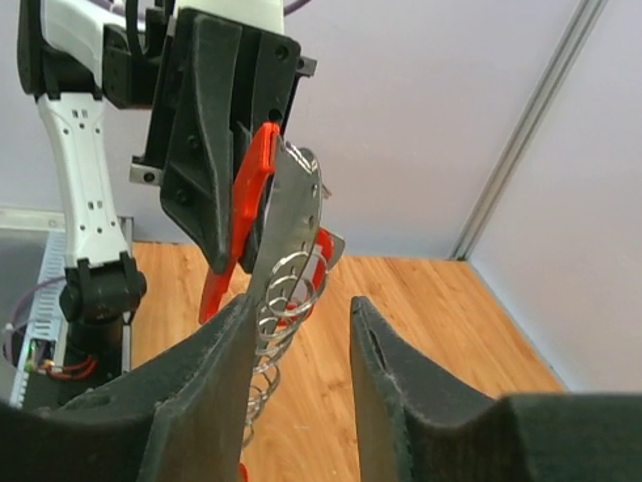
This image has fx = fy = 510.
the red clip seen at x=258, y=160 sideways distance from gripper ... 2.0 centimetres to the left
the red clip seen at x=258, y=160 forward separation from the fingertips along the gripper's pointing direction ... 7.8 centimetres
